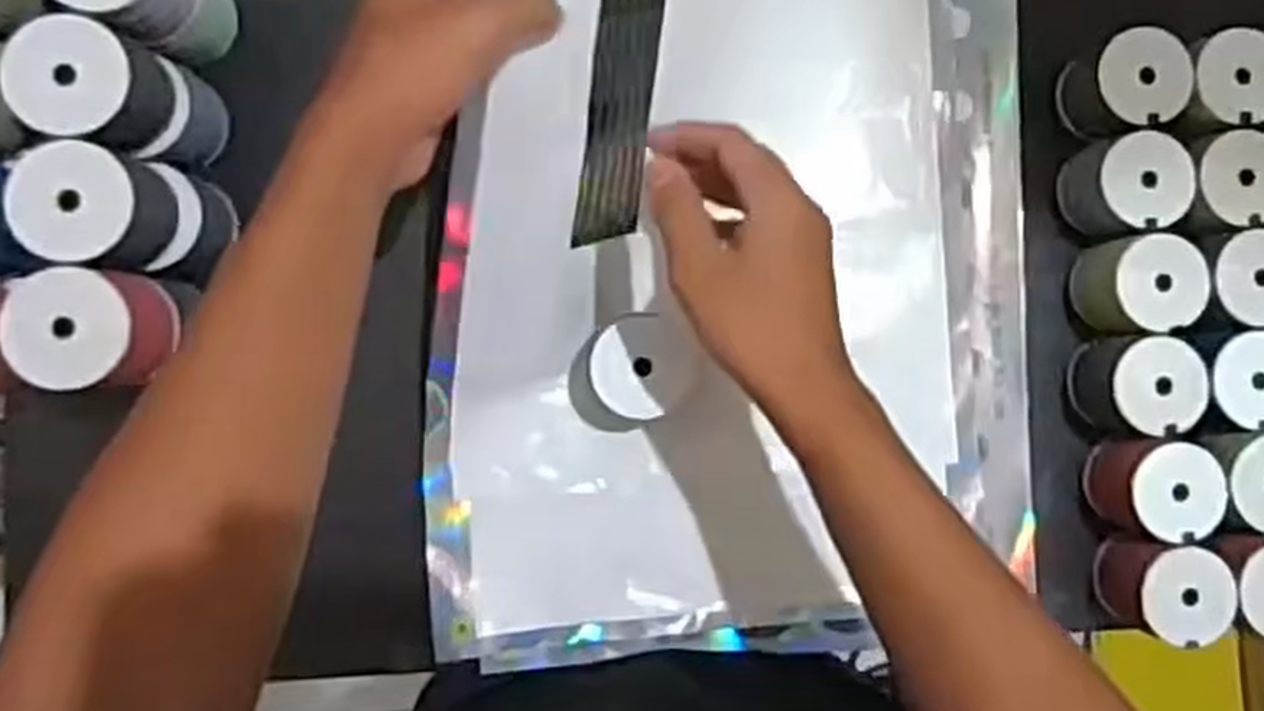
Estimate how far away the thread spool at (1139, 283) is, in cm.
66.9
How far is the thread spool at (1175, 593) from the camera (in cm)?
66.3
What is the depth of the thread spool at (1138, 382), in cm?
66.4
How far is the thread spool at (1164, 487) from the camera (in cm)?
66.4
